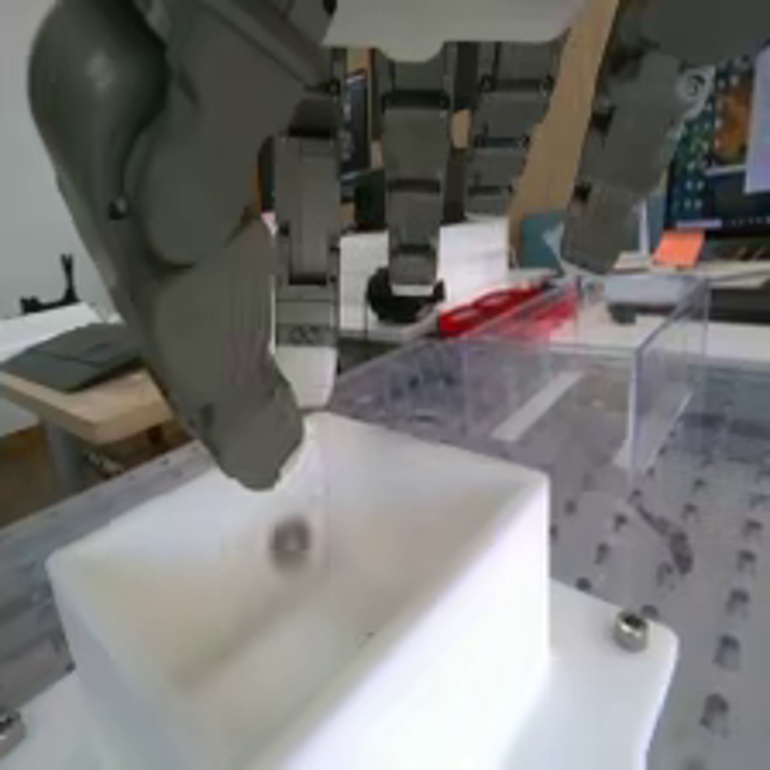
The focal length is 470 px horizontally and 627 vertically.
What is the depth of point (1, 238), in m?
2.392
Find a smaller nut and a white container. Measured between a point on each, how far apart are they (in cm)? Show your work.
Smaller nut: at (630, 630), depth ≈ 15.1 cm
White container: at (414, 630), depth ≈ 10.2 cm
Offset across the image ≈ 7.5 cm
Depth offset = 15.1 - 10.2 = 4.9 cm
Distance = √(offset across the image² + depth offset²) = √(7.5² + 4.9²) = 9.0 cm
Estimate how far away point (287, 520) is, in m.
0.182
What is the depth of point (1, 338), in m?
1.023
